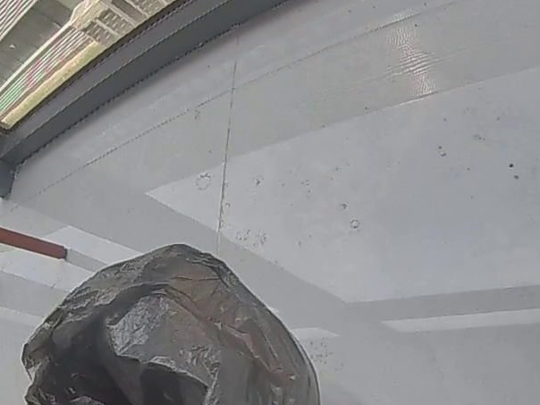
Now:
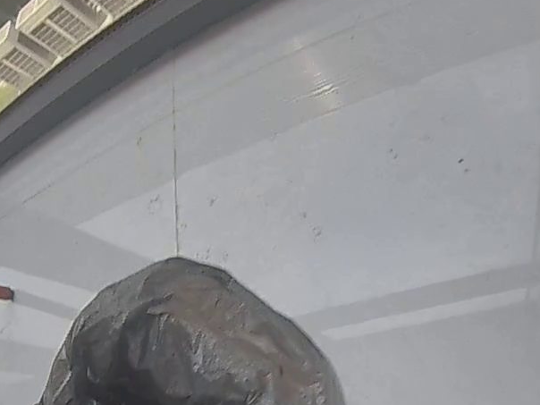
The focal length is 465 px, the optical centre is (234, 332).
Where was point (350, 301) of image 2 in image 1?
[378, 299]
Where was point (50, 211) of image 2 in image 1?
[110, 175]
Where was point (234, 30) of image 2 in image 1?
[302, 9]
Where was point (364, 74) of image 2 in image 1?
[425, 64]
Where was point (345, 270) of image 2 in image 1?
[379, 267]
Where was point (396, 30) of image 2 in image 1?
[464, 21]
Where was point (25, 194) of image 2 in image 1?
[89, 156]
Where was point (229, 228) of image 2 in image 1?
[272, 211]
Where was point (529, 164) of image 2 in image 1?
out of view
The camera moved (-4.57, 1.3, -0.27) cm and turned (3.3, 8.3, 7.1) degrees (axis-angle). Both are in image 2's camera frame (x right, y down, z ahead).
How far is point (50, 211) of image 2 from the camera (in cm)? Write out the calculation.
In image 1: (110, 175)
Lens distortion: too large to triangulate
Depth ≈ 79.8 cm
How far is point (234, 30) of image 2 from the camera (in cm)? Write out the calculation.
In image 1: (302, 9)
Lens distortion: too large to triangulate
Depth ≈ 62.9 cm
